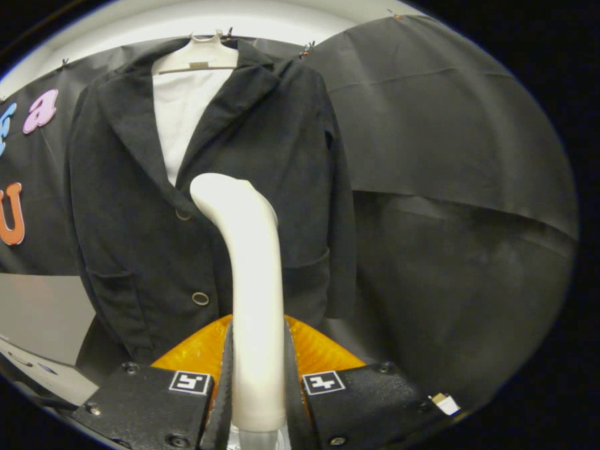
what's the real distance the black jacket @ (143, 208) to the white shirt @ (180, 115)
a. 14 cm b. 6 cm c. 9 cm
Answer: a
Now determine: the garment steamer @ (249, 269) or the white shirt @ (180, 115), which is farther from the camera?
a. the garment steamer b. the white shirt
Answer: b
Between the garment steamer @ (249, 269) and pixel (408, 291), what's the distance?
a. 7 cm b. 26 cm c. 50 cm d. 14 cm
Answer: c
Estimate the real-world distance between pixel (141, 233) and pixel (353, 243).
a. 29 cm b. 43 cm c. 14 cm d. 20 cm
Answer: a
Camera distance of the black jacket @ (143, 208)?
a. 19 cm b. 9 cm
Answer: a
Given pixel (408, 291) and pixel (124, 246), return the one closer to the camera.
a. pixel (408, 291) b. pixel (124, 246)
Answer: b
